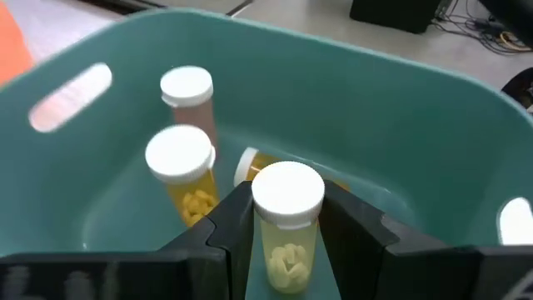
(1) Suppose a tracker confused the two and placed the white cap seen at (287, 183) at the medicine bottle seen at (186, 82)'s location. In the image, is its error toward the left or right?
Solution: left
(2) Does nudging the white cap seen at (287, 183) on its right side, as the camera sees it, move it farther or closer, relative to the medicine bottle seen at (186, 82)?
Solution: closer
